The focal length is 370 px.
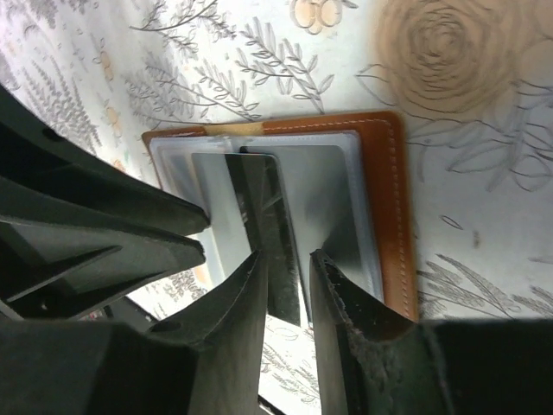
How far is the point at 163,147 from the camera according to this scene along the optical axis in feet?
0.666

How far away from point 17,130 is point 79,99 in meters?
0.122

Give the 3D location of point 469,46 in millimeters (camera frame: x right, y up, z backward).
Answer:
(50, 42, -94)

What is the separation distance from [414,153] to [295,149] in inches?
1.69

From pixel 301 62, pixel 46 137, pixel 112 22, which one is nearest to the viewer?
pixel 301 62

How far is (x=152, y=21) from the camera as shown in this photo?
0.178 meters

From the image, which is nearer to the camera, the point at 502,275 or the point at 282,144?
the point at 502,275

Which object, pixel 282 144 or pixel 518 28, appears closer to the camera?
pixel 518 28

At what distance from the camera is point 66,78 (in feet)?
0.886

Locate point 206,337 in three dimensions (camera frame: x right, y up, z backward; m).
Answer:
(-0.012, -0.022, -0.063)

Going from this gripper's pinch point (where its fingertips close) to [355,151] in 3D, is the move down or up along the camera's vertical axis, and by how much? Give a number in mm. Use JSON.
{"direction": "up", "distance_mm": 38}

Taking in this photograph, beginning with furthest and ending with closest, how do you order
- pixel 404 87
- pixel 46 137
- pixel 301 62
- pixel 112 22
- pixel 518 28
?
pixel 112 22, pixel 46 137, pixel 301 62, pixel 404 87, pixel 518 28

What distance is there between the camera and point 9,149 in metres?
0.164

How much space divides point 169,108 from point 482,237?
0.522 ft

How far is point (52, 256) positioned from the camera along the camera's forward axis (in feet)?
0.517

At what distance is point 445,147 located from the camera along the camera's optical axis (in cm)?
10.9

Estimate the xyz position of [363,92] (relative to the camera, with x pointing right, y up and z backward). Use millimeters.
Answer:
(28, 37, -120)

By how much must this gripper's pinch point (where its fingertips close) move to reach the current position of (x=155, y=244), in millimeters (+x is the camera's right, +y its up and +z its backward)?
(-56, 4, -11)

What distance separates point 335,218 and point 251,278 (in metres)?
0.046

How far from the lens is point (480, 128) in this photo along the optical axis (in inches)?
3.94

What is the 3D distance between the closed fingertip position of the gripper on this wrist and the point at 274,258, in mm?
27

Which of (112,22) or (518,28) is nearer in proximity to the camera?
(518,28)

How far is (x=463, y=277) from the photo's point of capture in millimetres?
122

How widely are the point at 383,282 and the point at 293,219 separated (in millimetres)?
44

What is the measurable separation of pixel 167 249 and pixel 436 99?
12.0 cm

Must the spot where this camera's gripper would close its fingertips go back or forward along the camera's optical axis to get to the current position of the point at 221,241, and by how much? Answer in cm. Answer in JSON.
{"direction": "forward", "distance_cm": 5.2}

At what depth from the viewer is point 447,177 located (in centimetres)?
11.2
